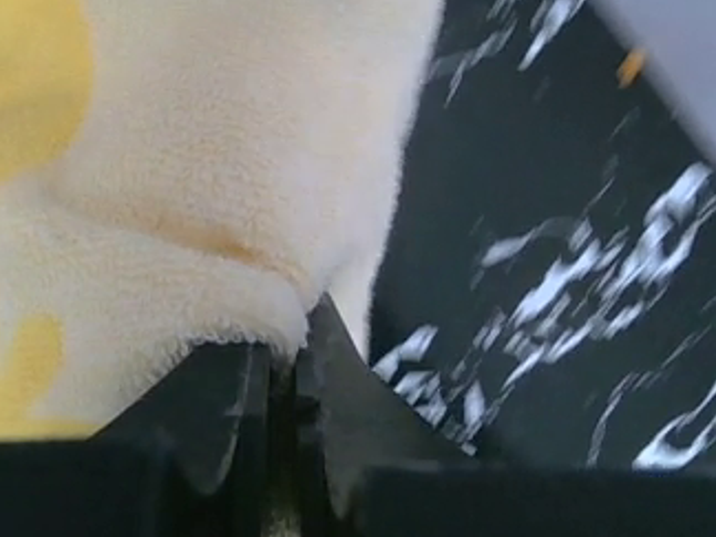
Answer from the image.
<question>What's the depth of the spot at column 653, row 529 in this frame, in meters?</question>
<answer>Looks like 0.034 meters.</answer>
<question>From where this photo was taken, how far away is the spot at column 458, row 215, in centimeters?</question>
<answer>Close to 28.8 centimeters.</answer>
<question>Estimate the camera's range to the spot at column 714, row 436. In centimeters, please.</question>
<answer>The depth is 35.0 centimeters.</answer>
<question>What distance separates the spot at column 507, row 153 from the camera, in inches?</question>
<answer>Depth: 11.5 inches.</answer>
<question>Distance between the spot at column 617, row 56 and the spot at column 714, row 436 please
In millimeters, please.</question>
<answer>My estimate is 154 millimeters.</answer>
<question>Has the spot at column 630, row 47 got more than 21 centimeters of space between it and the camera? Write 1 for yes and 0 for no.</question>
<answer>1</answer>
